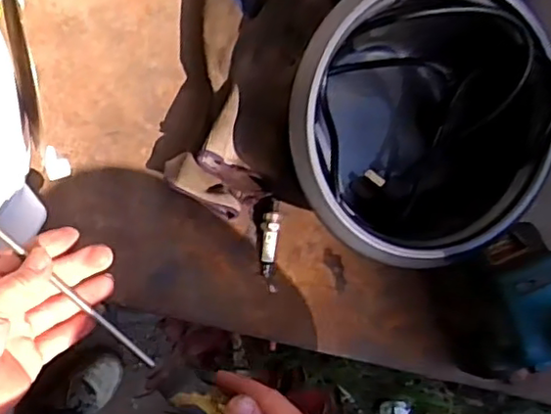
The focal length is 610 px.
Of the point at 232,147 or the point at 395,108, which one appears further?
the point at 395,108

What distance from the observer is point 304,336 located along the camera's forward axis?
1.746 ft

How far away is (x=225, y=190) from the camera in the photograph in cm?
51.1

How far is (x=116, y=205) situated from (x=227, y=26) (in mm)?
159

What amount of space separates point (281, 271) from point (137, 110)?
0.594 feet

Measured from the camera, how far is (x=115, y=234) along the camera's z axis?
494mm

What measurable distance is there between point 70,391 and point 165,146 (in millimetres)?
855

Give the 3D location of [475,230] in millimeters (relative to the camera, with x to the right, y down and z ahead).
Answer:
(140, 22, 504)

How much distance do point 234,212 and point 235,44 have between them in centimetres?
12.7

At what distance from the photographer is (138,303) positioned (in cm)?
49.7

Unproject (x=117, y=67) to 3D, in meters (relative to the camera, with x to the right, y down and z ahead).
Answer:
(-0.131, -0.114, 0.510)

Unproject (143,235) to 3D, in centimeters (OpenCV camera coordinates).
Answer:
(-11.0, 2.3, 49.9)

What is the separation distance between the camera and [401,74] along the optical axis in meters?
0.565

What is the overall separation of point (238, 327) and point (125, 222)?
12.8cm

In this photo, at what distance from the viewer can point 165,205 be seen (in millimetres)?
506

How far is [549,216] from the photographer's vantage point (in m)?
0.653

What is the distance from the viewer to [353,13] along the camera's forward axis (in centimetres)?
45.9

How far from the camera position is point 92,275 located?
1.250 feet

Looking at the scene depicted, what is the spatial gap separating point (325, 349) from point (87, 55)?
0.317 meters

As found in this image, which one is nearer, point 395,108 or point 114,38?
point 114,38
